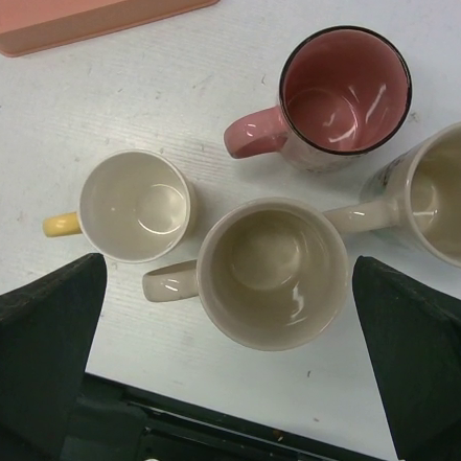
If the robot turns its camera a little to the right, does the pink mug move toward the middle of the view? Yes.
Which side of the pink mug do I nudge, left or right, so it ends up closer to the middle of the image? Right.
